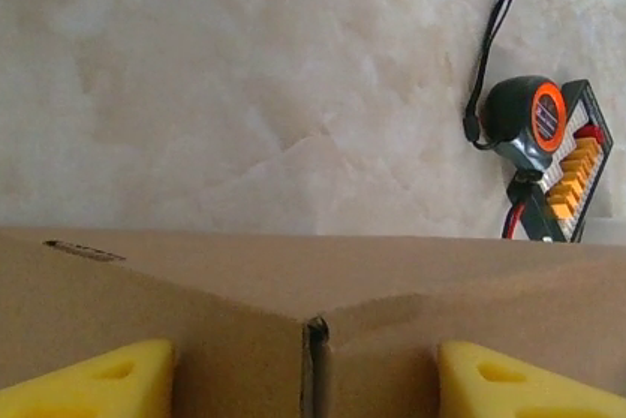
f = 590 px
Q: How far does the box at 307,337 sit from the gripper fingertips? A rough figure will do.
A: About 0.02 m
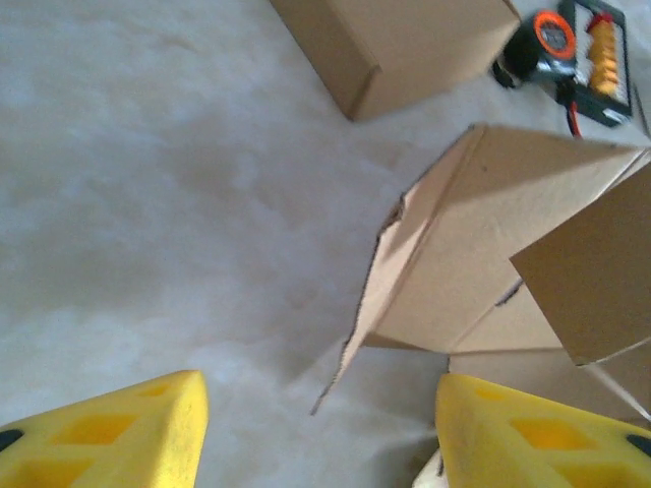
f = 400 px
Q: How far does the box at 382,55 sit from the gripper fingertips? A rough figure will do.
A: About 0.22 m
